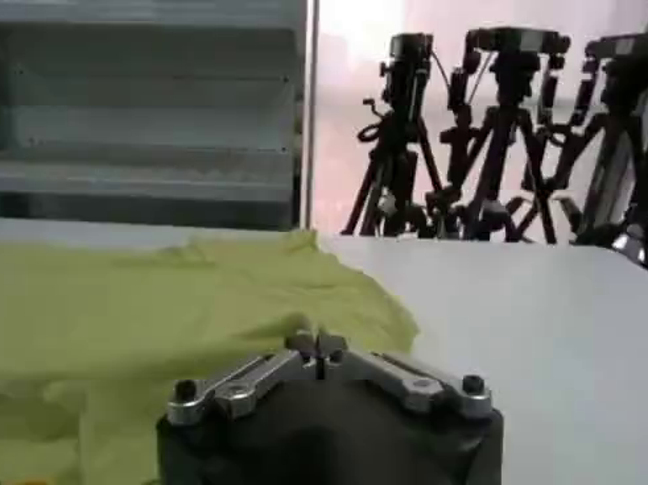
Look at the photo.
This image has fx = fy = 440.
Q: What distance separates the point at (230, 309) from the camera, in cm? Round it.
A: 38 cm
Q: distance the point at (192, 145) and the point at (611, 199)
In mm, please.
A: 1157 mm
